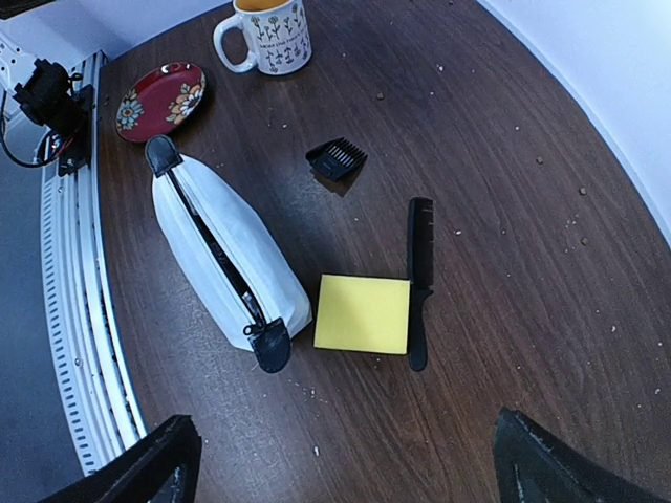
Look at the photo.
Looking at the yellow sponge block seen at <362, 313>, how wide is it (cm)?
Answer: 8.5
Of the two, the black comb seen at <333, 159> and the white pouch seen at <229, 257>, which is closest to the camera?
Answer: white pouch
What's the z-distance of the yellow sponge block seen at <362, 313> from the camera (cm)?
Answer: 32.5
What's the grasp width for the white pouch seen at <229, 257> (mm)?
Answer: 83
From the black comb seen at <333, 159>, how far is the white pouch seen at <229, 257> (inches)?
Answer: 7.2
